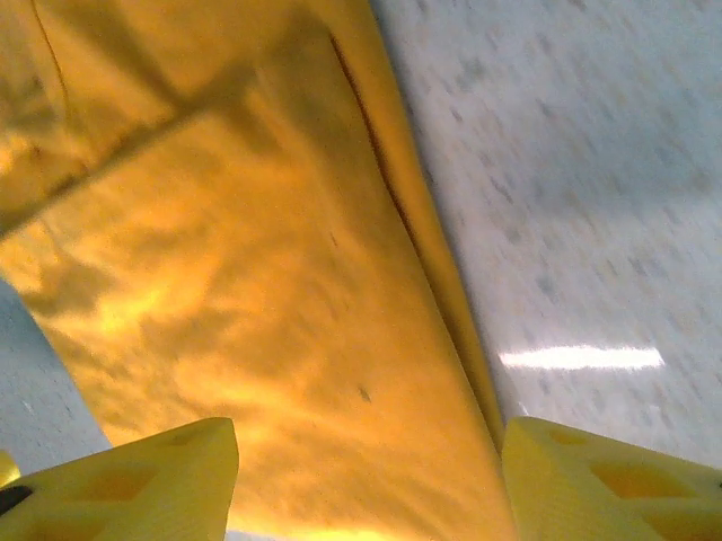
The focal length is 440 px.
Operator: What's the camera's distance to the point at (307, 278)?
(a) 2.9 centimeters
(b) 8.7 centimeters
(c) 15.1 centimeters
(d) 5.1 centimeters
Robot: c
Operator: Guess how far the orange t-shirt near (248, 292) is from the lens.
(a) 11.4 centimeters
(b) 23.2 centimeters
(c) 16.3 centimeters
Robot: c
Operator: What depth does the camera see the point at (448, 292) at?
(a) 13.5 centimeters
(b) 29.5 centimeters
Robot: a
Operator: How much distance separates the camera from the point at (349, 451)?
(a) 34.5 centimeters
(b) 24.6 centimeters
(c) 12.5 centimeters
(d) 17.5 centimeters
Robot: d
